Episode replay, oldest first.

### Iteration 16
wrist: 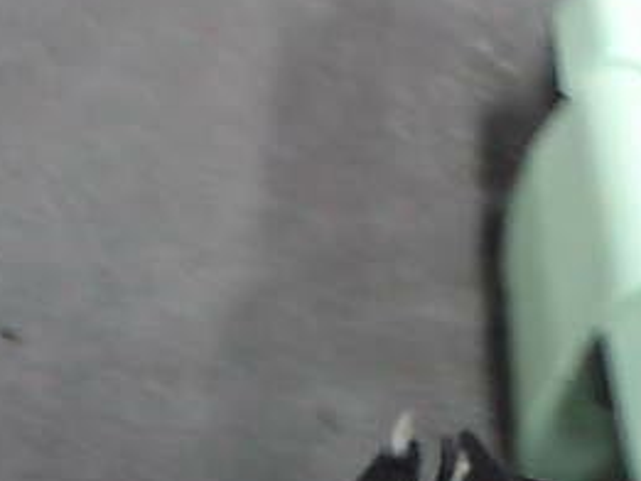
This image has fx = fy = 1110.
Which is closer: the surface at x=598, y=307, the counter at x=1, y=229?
It looks like the surface at x=598, y=307 is nearer.
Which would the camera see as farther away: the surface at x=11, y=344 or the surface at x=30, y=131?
The surface at x=30, y=131, I'd say.
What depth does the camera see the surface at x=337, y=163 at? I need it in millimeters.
331 mm or so.
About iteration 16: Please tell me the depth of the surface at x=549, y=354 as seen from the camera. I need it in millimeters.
It's roughly 257 mm from the lens.
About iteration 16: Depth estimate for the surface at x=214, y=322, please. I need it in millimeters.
The depth is 273 mm.

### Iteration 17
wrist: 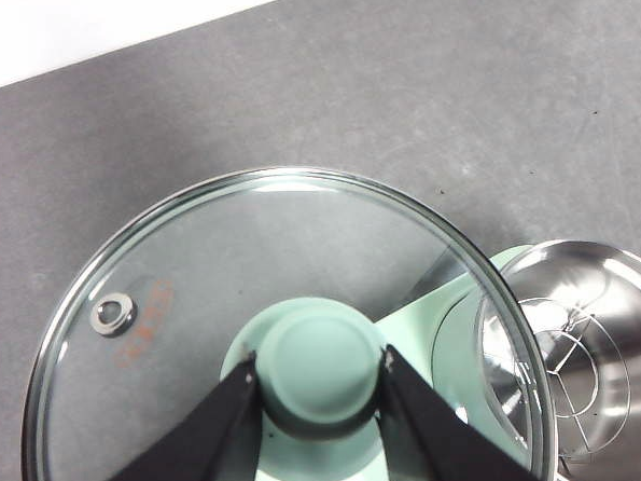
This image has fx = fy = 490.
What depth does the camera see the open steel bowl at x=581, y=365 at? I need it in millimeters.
The camera is 373 mm from the open steel bowl at x=581, y=365.
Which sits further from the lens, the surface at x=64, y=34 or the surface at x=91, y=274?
That's the surface at x=64, y=34.
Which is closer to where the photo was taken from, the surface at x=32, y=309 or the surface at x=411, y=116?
Looks like the surface at x=32, y=309.

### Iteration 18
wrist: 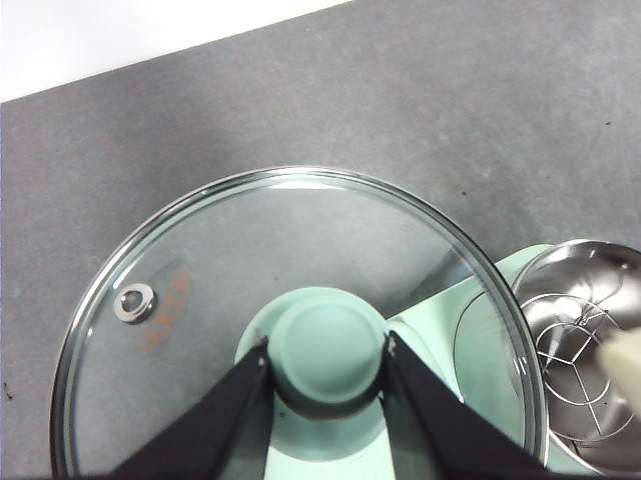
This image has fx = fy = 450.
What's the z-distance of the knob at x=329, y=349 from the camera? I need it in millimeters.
Approximately 105 mm.
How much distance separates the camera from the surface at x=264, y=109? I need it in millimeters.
That's 498 mm.
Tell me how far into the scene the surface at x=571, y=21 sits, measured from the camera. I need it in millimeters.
Its depth is about 611 mm.
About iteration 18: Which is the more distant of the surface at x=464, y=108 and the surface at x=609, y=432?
The farther one is the surface at x=464, y=108.
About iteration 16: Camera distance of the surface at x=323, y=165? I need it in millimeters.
Roughly 328 mm from the viewpoint.
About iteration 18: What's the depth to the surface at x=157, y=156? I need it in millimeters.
460 mm or so.
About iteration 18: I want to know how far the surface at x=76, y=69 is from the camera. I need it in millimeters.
The camera is 471 mm from the surface at x=76, y=69.
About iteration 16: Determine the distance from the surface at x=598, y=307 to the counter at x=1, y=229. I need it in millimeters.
They're about 141 mm apart.
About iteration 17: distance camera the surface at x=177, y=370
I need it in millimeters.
It's roughly 174 mm from the lens.
